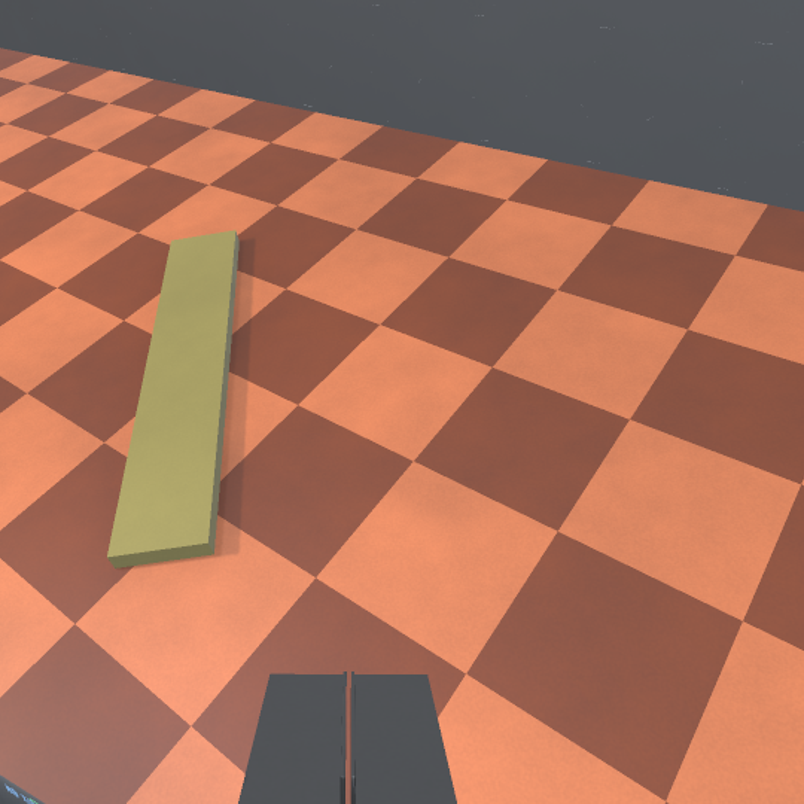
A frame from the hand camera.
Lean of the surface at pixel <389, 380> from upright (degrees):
90
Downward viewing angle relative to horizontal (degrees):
46
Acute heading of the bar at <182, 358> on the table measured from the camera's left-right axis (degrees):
83
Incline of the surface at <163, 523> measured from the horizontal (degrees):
0
